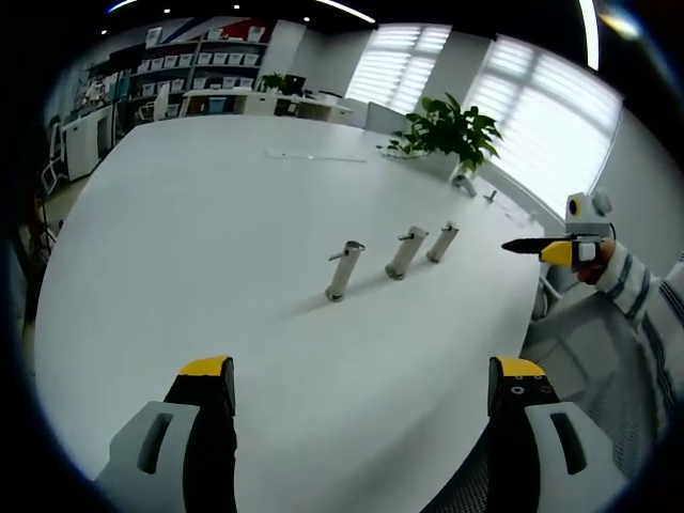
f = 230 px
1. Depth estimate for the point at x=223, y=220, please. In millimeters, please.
Around 243 mm.
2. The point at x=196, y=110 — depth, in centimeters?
Around 289.4 cm.
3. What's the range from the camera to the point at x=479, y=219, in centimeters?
Around 61.3 cm.
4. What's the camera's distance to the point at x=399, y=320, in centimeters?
Around 22.6 cm.
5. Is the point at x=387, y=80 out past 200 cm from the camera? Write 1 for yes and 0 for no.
1
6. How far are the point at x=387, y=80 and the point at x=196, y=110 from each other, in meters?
Around 3.715 m.
